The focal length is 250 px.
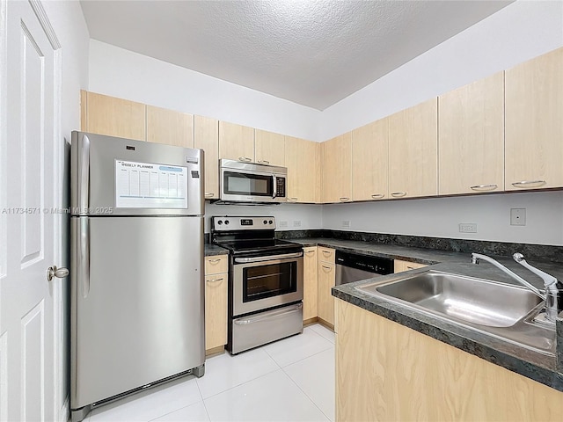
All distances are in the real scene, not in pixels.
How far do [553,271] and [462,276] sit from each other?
25.3 inches

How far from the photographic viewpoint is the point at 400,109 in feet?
8.41

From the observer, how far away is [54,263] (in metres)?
1.29

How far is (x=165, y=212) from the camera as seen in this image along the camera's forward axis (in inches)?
68.8

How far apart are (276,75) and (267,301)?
2.33 m

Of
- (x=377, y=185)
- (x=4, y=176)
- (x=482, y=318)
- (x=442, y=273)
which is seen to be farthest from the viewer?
(x=377, y=185)

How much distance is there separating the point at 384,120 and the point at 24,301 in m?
2.69

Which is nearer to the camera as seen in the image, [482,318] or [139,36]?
[482,318]

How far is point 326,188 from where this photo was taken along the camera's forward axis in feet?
10.1

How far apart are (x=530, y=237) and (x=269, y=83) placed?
8.96 feet

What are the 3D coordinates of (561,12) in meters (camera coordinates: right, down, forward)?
(1.77, -1.26, 1.58)

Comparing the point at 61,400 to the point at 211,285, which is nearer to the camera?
the point at 61,400

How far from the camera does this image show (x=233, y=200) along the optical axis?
2453 millimetres

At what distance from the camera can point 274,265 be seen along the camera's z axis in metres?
2.38

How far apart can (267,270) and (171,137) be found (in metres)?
1.48

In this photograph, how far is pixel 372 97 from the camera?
2.85 m

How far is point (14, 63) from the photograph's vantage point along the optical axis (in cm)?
88

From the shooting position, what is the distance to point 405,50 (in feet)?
7.50

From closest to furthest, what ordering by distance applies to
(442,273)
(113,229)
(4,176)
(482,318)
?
(4,176) < (482,318) < (442,273) < (113,229)

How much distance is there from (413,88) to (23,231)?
3018mm

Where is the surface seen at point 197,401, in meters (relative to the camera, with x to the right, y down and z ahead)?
(-0.55, 1.25, 1.64)

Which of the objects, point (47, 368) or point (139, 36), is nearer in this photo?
point (47, 368)

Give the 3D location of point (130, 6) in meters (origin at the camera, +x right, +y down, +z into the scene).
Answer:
(-1.10, -1.49, 1.82)
